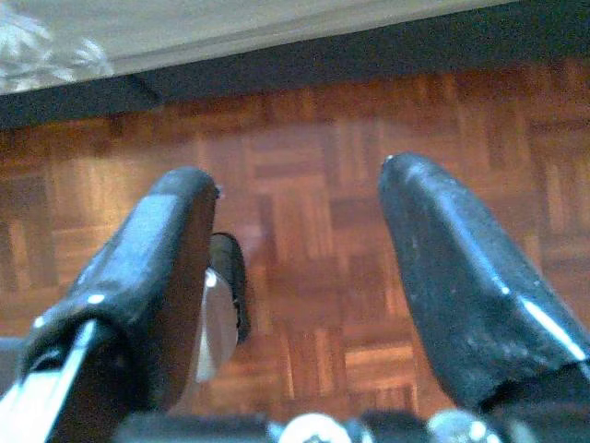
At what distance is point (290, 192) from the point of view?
2.230ft

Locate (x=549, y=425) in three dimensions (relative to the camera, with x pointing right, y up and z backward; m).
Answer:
(0.036, -0.030, -0.052)

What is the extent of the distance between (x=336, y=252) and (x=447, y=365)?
0.621 metres

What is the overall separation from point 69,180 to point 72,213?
0.203 ft

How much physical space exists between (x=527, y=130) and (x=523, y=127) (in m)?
0.011

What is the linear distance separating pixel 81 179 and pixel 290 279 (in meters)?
0.433

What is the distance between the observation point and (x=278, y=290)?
684 millimetres

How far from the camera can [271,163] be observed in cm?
67.8

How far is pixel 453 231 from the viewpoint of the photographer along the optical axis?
0.206ft

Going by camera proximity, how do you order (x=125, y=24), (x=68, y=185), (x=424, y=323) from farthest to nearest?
(x=68, y=185) > (x=125, y=24) > (x=424, y=323)

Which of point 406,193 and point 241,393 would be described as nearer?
point 406,193

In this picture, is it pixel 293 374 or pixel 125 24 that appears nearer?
pixel 125 24

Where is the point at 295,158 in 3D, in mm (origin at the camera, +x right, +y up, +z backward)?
(-1, 108, -680)

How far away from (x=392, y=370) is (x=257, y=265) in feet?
1.075

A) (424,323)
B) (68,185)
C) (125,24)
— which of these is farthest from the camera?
(68,185)

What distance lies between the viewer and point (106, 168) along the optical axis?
67.1 cm

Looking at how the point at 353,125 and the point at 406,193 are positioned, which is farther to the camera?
the point at 353,125

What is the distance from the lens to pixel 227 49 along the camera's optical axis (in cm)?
41.8

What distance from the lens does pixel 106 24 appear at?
0.354 meters

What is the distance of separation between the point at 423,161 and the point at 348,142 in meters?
0.615

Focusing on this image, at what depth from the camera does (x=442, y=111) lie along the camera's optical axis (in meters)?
0.687

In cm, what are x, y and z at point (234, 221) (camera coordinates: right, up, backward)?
(-11.5, -0.9, -68.0)

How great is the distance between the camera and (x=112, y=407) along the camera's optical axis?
60 millimetres
